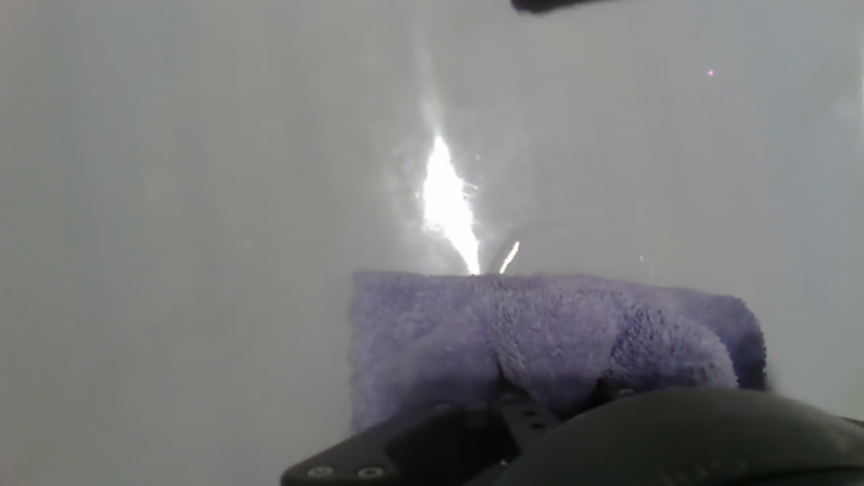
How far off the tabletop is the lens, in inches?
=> Approximately 9.2 in
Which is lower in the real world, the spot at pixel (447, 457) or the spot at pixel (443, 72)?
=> The spot at pixel (443, 72)
